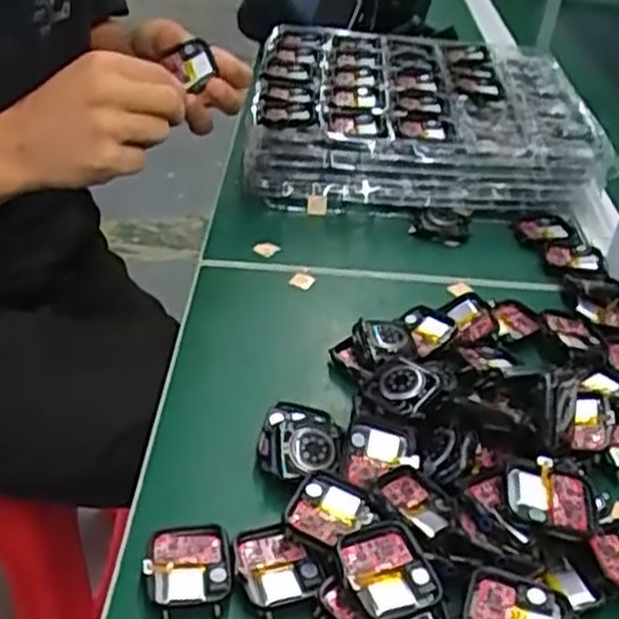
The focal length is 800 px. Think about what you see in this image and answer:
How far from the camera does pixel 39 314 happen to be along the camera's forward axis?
69.4cm

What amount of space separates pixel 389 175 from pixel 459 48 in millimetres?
257

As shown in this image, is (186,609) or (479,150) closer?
(186,609)

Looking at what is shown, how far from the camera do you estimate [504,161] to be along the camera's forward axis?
0.63m

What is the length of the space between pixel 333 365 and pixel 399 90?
0.30 metres

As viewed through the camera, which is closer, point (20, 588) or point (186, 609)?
point (186, 609)

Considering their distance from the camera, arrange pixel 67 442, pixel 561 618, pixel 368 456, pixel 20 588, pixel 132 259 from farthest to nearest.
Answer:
pixel 132 259 > pixel 20 588 > pixel 67 442 > pixel 368 456 > pixel 561 618

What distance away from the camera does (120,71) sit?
0.55 metres

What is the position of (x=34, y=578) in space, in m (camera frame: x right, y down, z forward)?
(-0.305, 0.298, 0.890)

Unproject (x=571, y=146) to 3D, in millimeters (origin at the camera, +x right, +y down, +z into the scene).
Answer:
(206, -128, 631)

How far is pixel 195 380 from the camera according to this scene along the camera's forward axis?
0.47 metres

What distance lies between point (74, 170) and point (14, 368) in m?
0.19

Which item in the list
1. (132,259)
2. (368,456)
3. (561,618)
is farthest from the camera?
(132,259)

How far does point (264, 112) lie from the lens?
2.115 ft

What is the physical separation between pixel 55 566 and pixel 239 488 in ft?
1.89

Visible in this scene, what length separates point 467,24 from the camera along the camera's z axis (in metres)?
1.02

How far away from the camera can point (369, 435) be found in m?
0.42

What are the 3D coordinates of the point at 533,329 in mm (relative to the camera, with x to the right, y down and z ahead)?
(148, 13, 532)

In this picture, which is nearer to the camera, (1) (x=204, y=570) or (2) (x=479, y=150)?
(1) (x=204, y=570)

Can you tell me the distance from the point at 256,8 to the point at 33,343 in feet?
1.94

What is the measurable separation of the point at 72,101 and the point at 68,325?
211 millimetres

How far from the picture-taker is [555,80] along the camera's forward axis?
0.76 m

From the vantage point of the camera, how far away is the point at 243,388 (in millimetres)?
459
